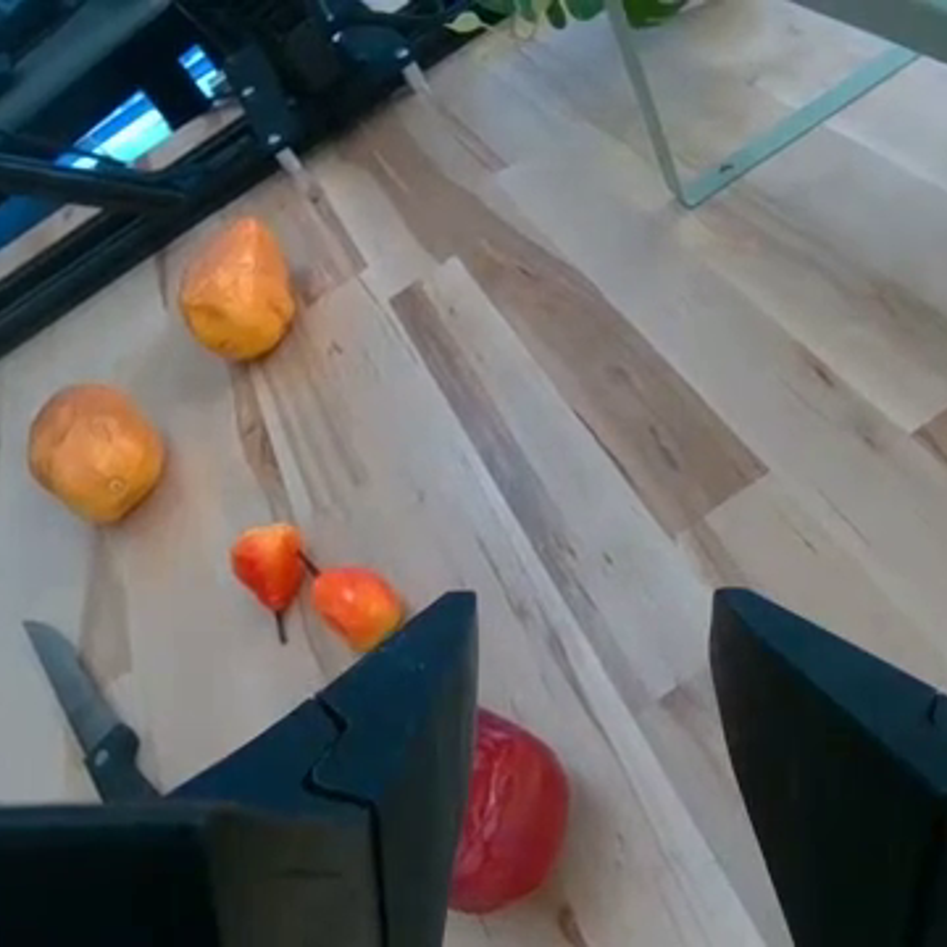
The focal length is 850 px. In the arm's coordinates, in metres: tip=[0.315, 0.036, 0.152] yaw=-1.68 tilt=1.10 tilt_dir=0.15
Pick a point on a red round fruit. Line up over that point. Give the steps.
Red round fruit: at (506, 811)
Going straight down, the gripper lands at: (841, 898)
Error right in the picture ≈ -0.075 m
Error up in the picture ≈ 0.019 m
Picture right, in the arm's axes = (cos(yaw), sin(yaw)) = (cos(-1.68), sin(-1.68)) = (-0.109, -0.994)
Picture up, in the arm's axes = (-sin(yaw), cos(yaw)) = (0.994, -0.109)
Move = error right × picture right + error up × picture up = -0.075 × (-0.109, -0.994) + 0.019 × (0.994, -0.109) = (0.027, 0.072) m
New position = tip + move = (0.315, 0.036) + (0.027, 0.072) = (0.342, 0.108) m
Distance to move = √(0.027² + 0.072²) = 0.077 m
Lined up to begin with (within 0.02 m)? 0.077 ≥ 0.02, so no
